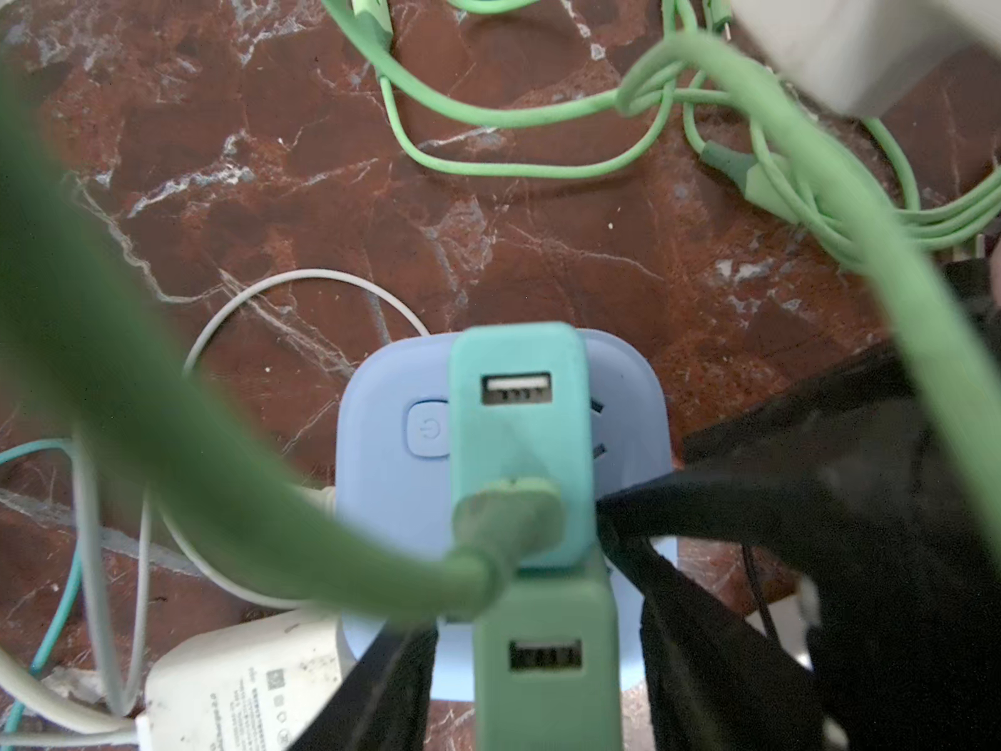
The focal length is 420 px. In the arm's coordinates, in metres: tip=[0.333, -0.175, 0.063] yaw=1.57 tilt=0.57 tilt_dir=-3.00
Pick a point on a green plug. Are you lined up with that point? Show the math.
Green plug: pixel (547, 689)
Spot straight below the gripper: (534, 617)
Error right in the image: about 0.005 m
Error up in the image: about 0.000 m
Image right, in the arm's axes = (cos(yaw), sin(yaw)) = (cos(1.57), sin(1.57)) = (0.001, 1.000)
Image up, in the arm's axes = (-sin(yaw), cos(yaw)) = (-1.000, 0.001)
Move = error right * image right + error up * image up = 0.005 * (0.001, 1.000) + 0.000 * (-1.000, 0.001) = (0.000, 0.005) m
New position = tip + move = (0.333, -0.175) + (0.000, 0.005) = (0.333, -0.170) m
Distance to move = sqrt(0.000^2 + 0.005^2) = 0.005 m
Lined up (within 0.02 m)? 0.005 < 0.02, so yes
